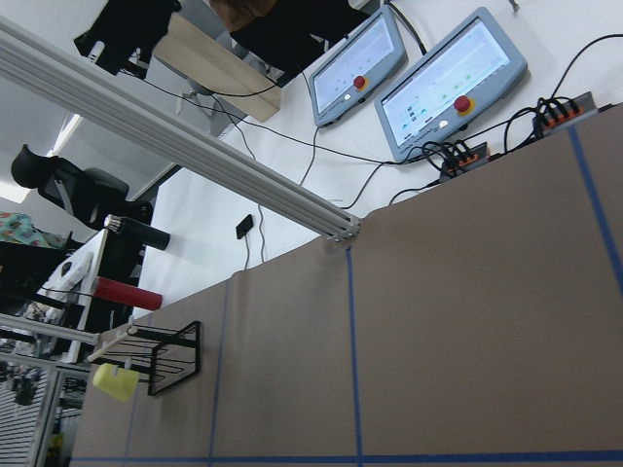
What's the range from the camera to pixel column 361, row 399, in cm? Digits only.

70.1

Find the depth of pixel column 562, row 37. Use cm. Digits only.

77.5

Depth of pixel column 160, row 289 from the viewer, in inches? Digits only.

64.0

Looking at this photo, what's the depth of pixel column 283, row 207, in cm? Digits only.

74.6

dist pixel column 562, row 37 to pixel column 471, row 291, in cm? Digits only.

49.2

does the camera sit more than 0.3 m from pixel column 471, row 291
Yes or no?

yes

